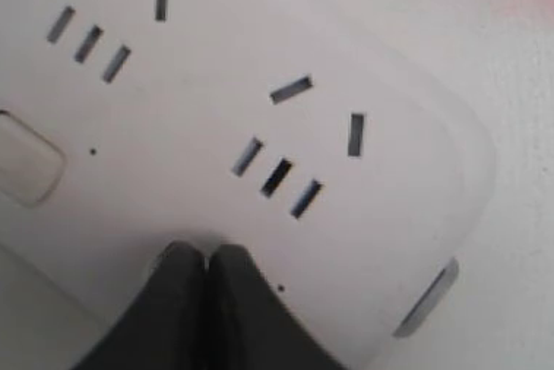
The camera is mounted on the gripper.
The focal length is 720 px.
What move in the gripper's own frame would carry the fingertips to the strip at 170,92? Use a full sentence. Using the gripper's own axes, the move from the fingertips to the strip at 170,92 is 0.6 cm to the left, 3.6 cm up and 2.2 cm forward.
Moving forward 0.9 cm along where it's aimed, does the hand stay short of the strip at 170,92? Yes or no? Yes
